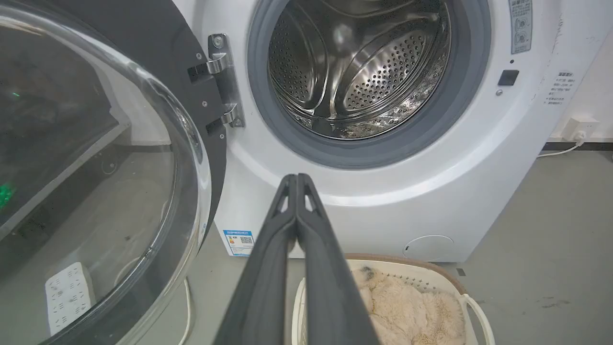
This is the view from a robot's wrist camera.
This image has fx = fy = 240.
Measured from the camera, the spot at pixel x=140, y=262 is 0.283 meters away.
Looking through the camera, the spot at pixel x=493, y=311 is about 0.504 meters away.
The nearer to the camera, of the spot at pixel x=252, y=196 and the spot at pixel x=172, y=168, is the spot at pixel x=172, y=168.
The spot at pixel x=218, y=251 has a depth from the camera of 0.663 meters.
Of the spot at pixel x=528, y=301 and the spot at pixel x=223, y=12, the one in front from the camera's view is the spot at pixel x=223, y=12.
